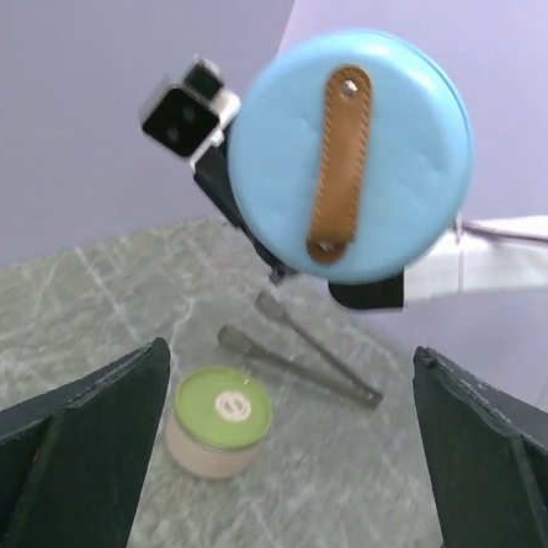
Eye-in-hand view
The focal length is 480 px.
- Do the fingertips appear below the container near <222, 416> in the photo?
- No.
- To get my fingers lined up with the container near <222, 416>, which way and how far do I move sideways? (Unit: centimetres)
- Should be 9.4 cm to the left.
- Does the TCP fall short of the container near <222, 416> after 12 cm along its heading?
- yes
